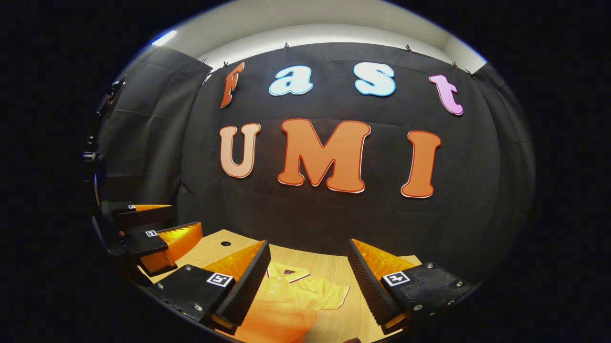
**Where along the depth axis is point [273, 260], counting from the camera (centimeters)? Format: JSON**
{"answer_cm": 55.5}

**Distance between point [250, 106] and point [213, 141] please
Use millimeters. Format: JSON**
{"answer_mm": 324}

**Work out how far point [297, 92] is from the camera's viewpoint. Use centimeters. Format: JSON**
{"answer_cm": 62.3}

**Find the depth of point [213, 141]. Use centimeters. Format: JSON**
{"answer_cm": 76.9}

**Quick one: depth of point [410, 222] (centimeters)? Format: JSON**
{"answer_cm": 52.0}

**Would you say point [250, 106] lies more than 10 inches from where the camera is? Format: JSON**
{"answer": true}

